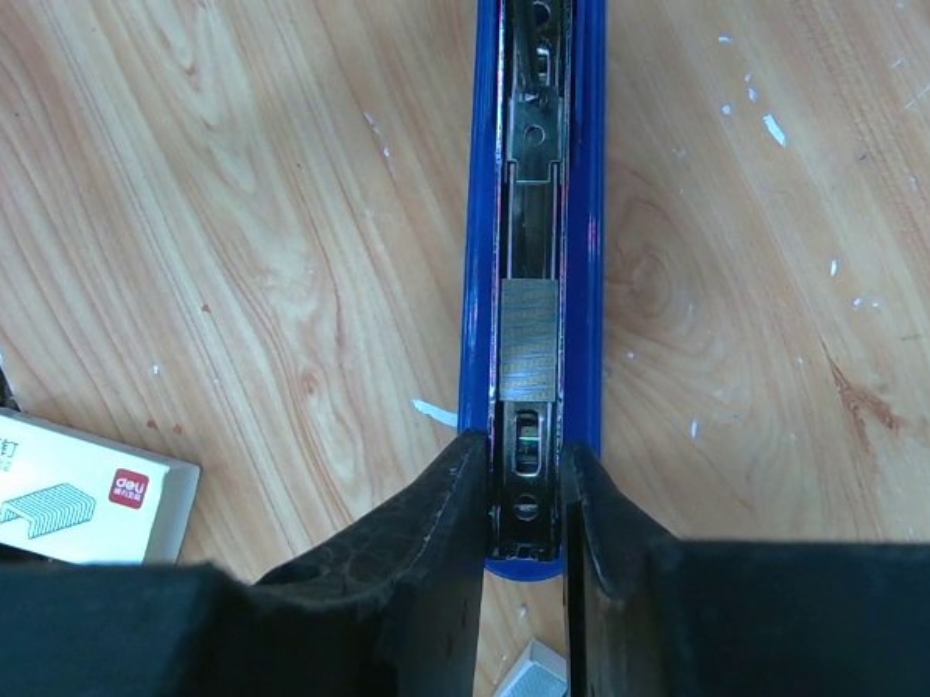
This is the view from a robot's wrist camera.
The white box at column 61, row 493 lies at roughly 15.9 centimeters from the camera.
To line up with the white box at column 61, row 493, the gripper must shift left.
